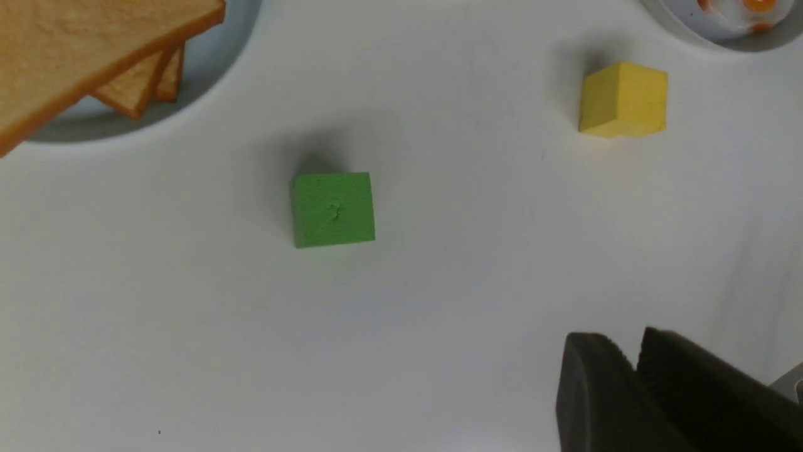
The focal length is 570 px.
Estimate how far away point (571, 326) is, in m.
0.342
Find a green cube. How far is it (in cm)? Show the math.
Position in the image: (333, 201)
Edge pixels: (293, 212), (373, 205)
Size in pixels = sqrt((373 - 293)**2 + (212 - 205)**2) = 80 px
Actual size ~ 3.8 cm
Distance = focal length * actual size / size in pixels = 570 * 3.8 / 80 = 27.1 cm
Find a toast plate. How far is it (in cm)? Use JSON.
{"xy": [88, 123], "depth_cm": 25.9}
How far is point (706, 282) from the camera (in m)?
0.378
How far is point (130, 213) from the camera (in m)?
0.269
